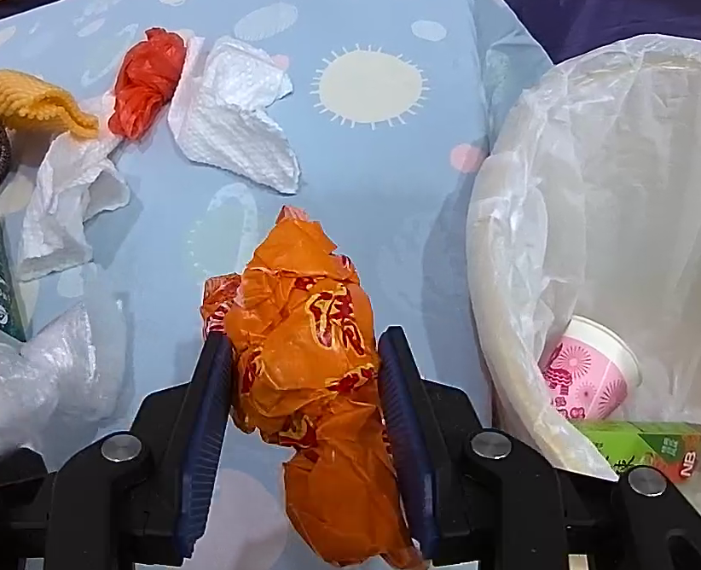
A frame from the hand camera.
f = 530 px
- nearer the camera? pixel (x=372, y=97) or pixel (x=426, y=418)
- pixel (x=426, y=418)
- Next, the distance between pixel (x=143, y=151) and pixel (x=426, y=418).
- 27.0 cm
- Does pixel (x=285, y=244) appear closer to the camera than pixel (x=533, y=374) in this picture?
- yes
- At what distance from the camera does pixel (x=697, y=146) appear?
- 26.0 cm
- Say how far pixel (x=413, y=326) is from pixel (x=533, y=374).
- 6.5 cm
